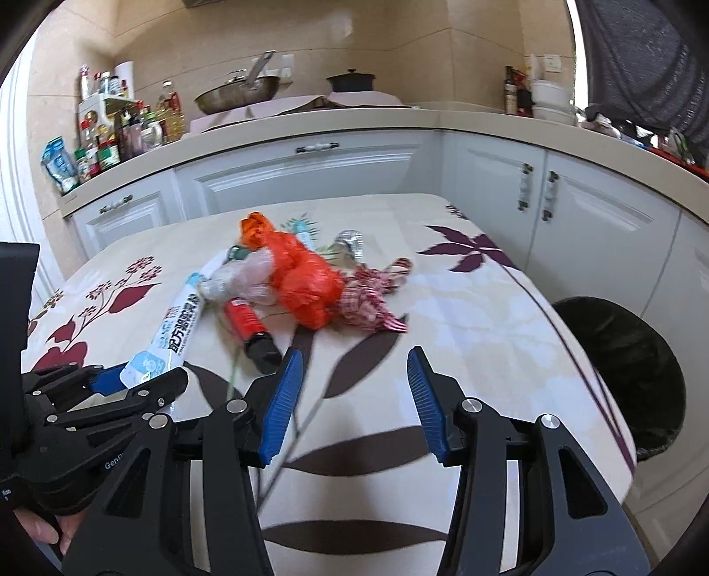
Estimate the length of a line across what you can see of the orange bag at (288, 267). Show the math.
Physical span ≈ 4.3 cm
Opposite edges: (271, 285), (308, 249)
Span in the image = √((308 - 271)² + (285 - 249)²) = 52 px
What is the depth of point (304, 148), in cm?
64.6
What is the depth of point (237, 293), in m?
0.204
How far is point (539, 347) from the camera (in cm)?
16.6
